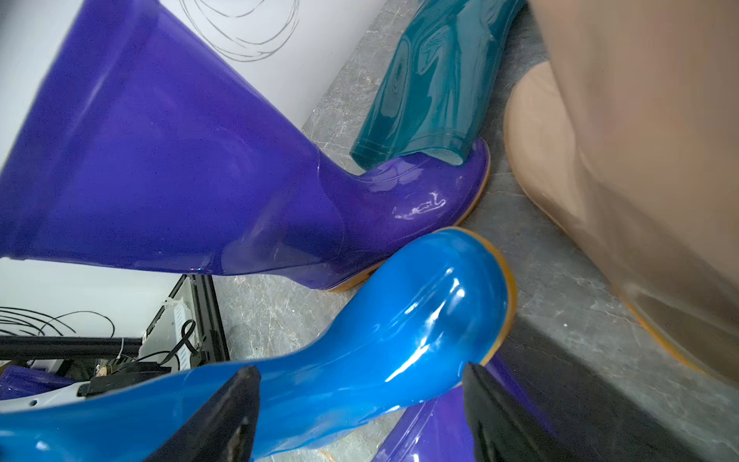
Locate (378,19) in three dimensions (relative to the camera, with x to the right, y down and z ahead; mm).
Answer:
(16, -357, 467)

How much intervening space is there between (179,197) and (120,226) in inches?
1.25

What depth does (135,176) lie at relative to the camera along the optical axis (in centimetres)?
12.8

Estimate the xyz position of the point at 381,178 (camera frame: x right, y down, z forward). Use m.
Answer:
(0.012, -0.050, 0.265)

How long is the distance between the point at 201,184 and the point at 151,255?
5.3cm

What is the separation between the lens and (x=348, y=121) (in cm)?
42.8

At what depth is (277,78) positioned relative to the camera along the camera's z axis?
1.646 feet

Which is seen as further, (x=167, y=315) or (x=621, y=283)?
(x=167, y=315)

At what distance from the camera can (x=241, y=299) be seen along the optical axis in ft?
1.461

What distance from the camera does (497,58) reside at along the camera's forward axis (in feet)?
0.859

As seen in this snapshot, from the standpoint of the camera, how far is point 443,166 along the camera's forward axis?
247 millimetres

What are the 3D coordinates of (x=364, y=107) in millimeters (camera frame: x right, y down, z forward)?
(-9, -185, 416)

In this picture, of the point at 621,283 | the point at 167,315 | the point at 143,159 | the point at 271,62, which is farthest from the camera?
the point at 167,315

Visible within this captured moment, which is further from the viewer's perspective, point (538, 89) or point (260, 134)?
point (538, 89)

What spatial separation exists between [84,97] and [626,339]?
12.75 inches

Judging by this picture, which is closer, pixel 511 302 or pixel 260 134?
pixel 511 302

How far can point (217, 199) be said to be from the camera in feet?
0.524

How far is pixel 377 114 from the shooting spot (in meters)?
0.312

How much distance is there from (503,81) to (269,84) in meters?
0.417

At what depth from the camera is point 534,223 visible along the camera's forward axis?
0.232m

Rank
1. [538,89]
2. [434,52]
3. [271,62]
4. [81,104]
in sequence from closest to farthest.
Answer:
[81,104] < [538,89] < [434,52] < [271,62]

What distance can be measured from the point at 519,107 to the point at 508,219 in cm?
9.4

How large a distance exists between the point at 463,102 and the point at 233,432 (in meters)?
0.270
